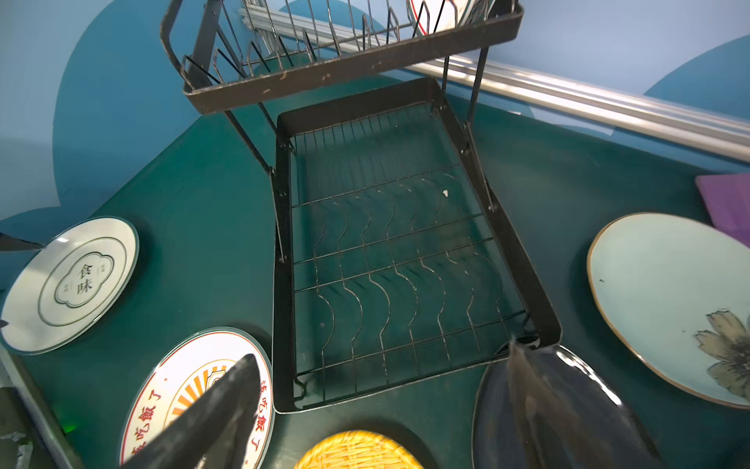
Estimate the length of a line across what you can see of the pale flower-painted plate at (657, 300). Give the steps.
Actual size ≈ 19.1 cm
Edge pixels: (668, 214), (668, 382)
Size in the image = 382 − 214 = 168 px
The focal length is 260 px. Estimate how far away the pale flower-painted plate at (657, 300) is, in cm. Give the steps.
Depth = focal length × actual size / size in the image = 260 × 19.1 / 168 = 29.6 cm
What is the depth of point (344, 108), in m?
0.47
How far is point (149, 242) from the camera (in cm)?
44.6
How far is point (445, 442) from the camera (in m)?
0.27
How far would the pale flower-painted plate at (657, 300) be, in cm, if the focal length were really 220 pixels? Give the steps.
Depth = focal length × actual size / size in the image = 220 × 19.1 / 168 = 25.0 cm
